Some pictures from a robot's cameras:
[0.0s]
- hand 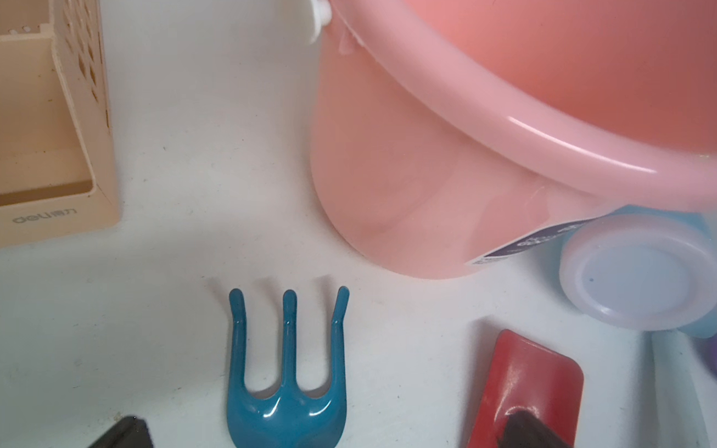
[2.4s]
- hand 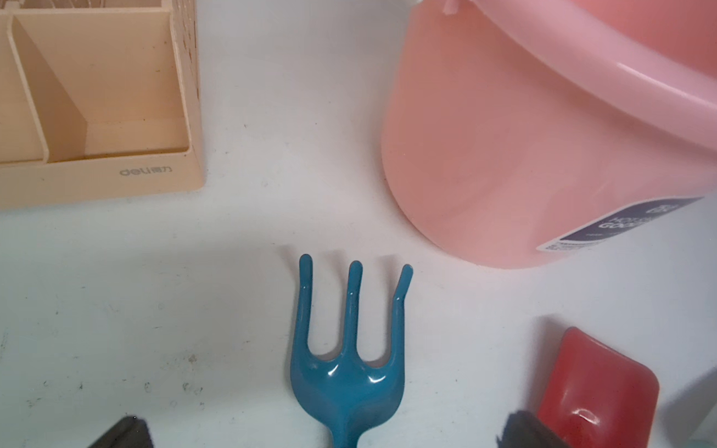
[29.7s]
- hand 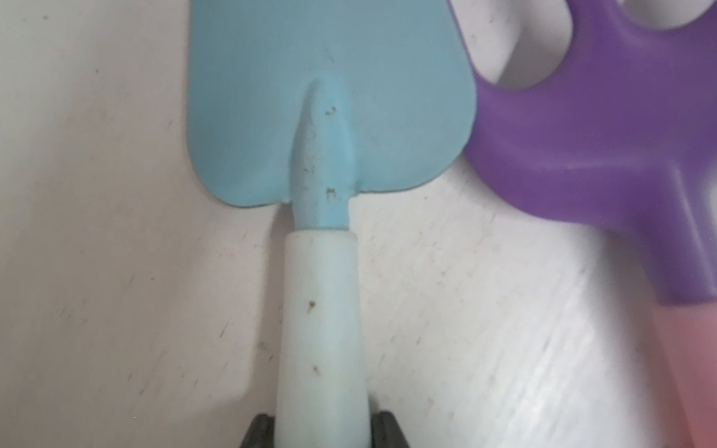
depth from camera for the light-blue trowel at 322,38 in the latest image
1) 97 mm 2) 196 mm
1
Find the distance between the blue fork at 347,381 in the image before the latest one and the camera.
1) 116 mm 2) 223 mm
2
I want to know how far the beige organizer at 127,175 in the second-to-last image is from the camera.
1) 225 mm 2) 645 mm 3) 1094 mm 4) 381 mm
1
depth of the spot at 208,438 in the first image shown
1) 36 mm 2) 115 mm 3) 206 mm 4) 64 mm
3
